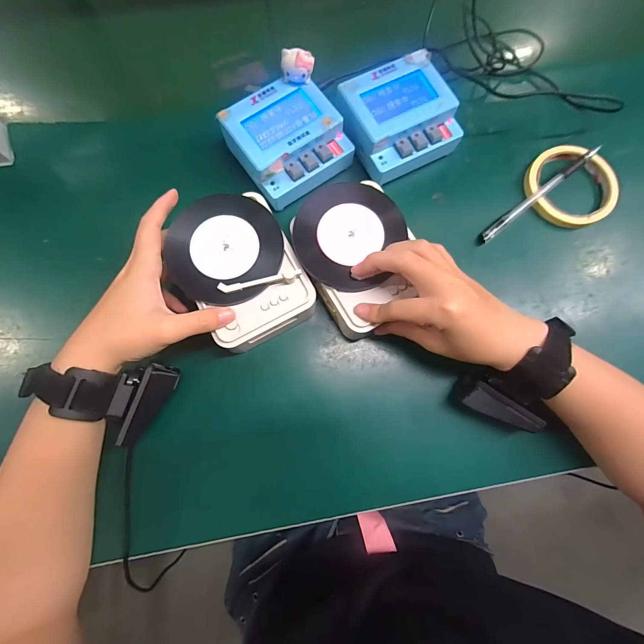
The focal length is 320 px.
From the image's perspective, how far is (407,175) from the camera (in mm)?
349

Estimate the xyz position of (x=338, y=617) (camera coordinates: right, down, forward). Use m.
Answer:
(0.012, 0.208, 0.223)

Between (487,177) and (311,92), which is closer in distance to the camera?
(311,92)

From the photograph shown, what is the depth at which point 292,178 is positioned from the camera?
1.020 feet

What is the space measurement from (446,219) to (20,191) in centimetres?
47.6

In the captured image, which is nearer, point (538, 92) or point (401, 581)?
point (401, 581)

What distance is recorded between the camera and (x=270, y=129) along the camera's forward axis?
0.309 m

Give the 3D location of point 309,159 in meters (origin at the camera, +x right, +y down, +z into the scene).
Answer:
(-0.012, -0.162, 0.314)

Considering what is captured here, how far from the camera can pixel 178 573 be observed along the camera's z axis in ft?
3.119

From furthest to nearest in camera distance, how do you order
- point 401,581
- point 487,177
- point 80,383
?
point 487,177 > point 401,581 > point 80,383

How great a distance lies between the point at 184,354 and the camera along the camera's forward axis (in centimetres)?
30.5

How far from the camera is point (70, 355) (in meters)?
0.227

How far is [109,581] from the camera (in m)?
0.863

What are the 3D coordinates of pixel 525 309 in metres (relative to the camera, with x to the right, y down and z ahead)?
(0.207, -0.013, 0.323)

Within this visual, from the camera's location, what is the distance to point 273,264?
280 mm

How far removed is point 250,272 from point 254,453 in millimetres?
189

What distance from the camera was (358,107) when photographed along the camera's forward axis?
1.020 ft

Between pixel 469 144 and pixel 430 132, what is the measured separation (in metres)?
0.072

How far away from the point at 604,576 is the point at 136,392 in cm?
111.1

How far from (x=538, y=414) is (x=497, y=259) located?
15.6 cm

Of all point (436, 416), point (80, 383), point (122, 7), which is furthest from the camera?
point (122, 7)

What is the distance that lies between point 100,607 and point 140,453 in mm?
939
